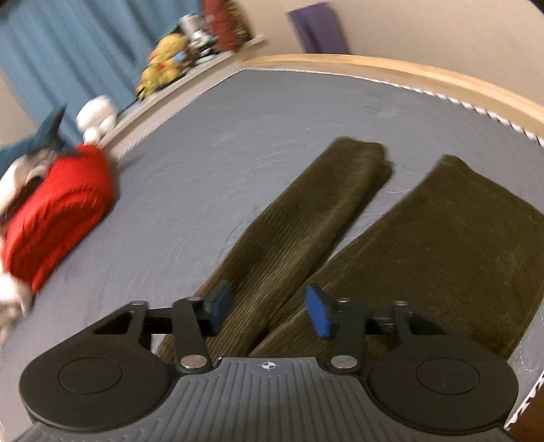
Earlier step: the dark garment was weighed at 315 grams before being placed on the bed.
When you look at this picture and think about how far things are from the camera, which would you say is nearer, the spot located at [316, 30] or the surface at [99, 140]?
The spot located at [316, 30].
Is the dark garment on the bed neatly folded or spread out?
Spread out.
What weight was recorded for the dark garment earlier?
The dark garment was recorded at 315 grams.
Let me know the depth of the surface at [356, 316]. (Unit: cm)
8.6 centimeters.
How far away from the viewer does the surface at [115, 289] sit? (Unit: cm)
47.5 centimeters.
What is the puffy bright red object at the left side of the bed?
It looks like a cushion or pillow.
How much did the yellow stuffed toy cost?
Can't tell from the photo.
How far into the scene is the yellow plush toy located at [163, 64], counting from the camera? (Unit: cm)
111.8 centimeters.
